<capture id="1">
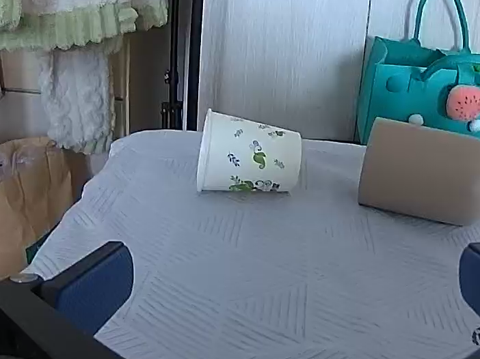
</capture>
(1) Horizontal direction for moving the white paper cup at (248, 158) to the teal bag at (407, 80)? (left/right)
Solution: right
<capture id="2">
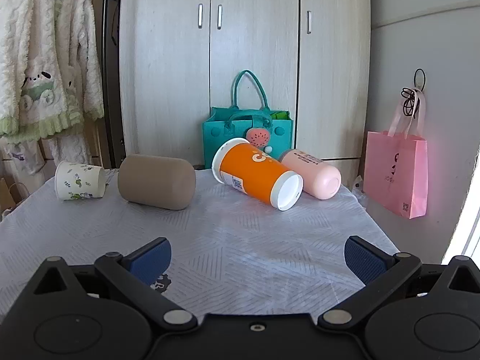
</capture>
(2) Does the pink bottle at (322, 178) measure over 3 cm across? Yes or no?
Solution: yes
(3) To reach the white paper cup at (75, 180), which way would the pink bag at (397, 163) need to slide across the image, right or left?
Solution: left
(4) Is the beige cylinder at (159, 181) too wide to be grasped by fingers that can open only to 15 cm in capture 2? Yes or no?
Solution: no
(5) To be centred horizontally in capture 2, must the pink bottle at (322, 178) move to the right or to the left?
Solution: left
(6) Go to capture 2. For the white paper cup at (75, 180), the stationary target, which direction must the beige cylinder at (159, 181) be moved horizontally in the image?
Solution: left
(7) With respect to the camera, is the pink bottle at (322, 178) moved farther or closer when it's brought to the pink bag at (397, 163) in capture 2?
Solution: farther
